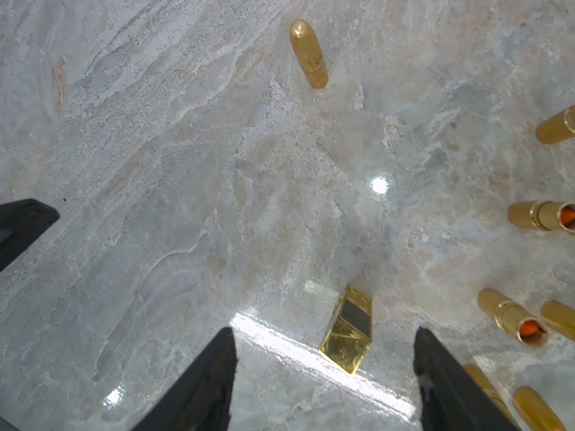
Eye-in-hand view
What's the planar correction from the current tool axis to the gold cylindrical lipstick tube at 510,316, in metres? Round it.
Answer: In the gripper's own frame, pointing the fingers straight at the gold cylindrical lipstick tube at 510,316 calls for a shift of 0.11 metres to the right and 0.06 metres down.
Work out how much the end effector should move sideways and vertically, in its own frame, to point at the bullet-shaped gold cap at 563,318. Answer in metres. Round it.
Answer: To center the bullet-shaped gold cap at 563,318 on the tool axis, the gripper moves 0.16 metres to the right and 0.07 metres down.
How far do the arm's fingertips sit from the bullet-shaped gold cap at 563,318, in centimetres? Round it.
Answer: 19 centimetres, roughly.
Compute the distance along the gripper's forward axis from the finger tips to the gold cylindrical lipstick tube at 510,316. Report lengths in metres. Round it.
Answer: 0.06 metres forward.
